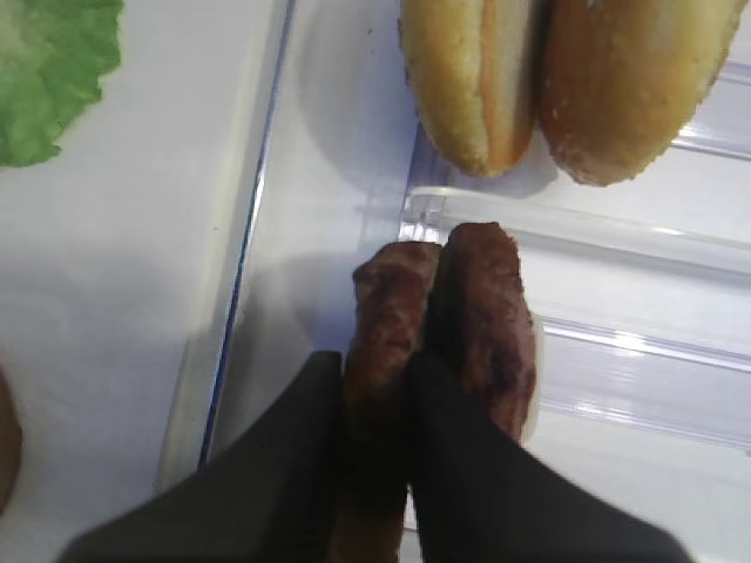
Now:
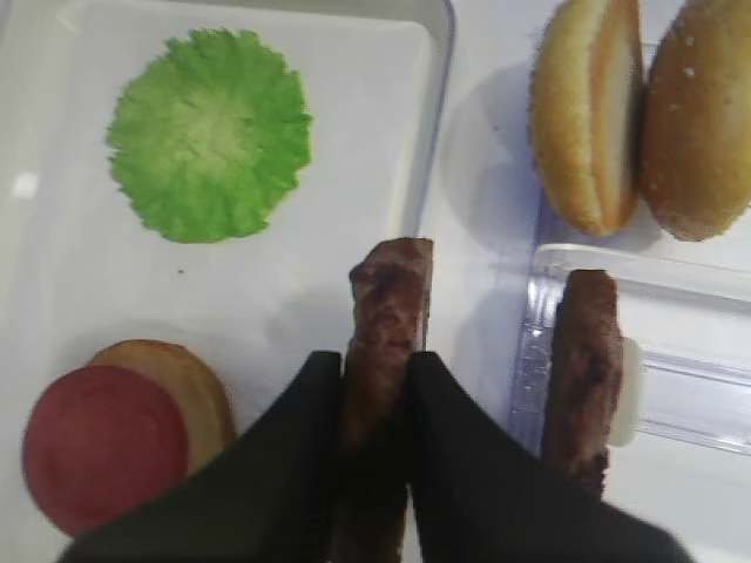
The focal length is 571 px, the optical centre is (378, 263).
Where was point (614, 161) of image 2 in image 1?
[508, 78]
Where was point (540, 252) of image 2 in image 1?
[417, 196]
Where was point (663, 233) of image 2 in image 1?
[560, 174]
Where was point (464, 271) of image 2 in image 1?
[325, 217]
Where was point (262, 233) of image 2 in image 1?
[51, 162]
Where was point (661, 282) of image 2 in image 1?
[553, 232]
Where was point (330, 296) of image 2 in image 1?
[150, 247]
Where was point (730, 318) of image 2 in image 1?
[625, 275]
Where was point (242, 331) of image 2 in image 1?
[29, 294]
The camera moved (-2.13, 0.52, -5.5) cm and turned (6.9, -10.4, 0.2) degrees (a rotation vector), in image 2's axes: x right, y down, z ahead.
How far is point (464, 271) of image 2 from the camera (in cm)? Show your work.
Match in image 1: (325, 217)
Lens distortion: small
Corrected for the turn = (325, 217) rotated by (-6.9, 10.4, -0.2) degrees = (429, 286)
Disparity in x = 429 - 464 = -35 px
Pixels from centre = 429 - 378 = 51 px
Depth = (focal length * move right - pixels from centre * move ahead) / disparity = (571 * (-2.13) - 51 * (-5.5)) / (-35) = (-1216.23 - (-280.5)) / (-35) = -935.73 / (-35) = 26.7 cm
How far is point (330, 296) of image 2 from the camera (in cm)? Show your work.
Match in image 1: (150, 247)
Lens distortion: small
Corrected for the turn = (150, 247) rotated by (-6.9, 10.4, -0.2) degrees = (263, 316)
Disparity in x = 263 - 330 = -67 px
Pixels from centre = 263 - 378 = -115 px
Depth = (focal length * move right - pixels from centre * move ahead) / disparity = (571 * (-2.13) - (-115) * (-5.5)) / (-67) = (-1216.23 - 632.5) / (-67) = -1848.73 / (-67) = 27.6 cm
